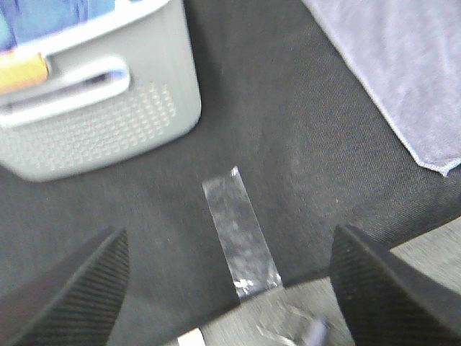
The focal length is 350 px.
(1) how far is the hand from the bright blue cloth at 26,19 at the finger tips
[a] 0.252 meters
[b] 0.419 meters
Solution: [b] 0.419 meters
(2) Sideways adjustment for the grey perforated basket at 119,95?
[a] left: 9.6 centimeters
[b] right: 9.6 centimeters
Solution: [a] left: 9.6 centimeters
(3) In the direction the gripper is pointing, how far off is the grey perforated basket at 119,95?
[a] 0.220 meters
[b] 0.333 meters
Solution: [a] 0.220 meters
